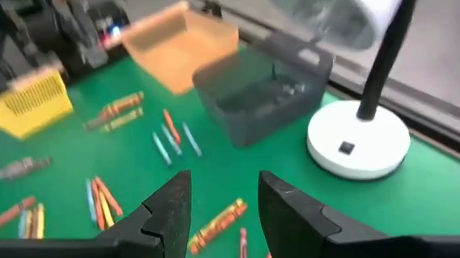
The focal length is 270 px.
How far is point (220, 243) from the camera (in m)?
0.304
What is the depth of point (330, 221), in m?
0.067
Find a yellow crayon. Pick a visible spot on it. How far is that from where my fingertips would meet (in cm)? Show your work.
Where the fingertips would meet: at (230, 184), depth ≈ 10.9 cm
Yellow crayon: at (121, 121), depth ≈ 45.2 cm
Ahead = object depth - fingertip depth = 45.2 - 10.9 = 34.3 cm
Right of the fingertips ≈ -15.4 cm
Down from the fingertips ≈ -4.9 cm
Total distance = √(ahead² + right² + down²) = √(34.3² + (-15.4)² + (-4.9)²) = 37.9 cm
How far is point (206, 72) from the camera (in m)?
0.440
